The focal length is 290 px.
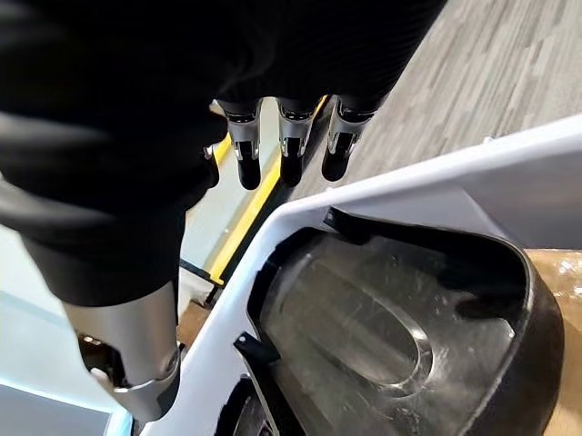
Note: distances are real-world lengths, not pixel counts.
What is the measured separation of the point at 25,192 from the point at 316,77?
0.067m

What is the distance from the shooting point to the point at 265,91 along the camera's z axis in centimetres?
8.0

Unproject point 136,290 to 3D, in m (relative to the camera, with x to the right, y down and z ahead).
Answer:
(-0.032, 0.013, 0.066)

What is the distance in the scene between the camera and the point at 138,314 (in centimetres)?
7.1

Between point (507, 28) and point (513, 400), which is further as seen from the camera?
point (507, 28)

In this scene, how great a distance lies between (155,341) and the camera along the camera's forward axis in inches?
3.11

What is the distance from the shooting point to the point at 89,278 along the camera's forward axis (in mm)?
60

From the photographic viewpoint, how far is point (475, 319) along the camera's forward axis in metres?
0.156

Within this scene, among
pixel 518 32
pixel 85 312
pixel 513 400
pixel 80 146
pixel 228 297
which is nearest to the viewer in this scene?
pixel 80 146

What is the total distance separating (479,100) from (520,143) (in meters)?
0.947

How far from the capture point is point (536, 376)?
0.368ft

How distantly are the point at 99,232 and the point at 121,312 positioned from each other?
2.4 cm

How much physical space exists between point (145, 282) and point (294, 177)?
0.136m

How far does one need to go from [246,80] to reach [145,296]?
5.8 centimetres

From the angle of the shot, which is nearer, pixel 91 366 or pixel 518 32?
pixel 91 366

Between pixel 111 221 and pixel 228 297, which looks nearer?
pixel 111 221

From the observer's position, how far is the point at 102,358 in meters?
0.076

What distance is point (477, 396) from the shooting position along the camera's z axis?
137 millimetres

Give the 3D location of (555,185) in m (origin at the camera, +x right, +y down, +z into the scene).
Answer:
(0.151, -0.025, 0.155)

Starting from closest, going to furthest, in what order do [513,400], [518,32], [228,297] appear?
[513,400], [228,297], [518,32]

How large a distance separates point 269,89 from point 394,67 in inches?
1.30

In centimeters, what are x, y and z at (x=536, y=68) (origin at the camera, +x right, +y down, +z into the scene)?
(71.0, -44.8, 77.7)

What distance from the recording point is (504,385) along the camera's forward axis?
0.351 ft
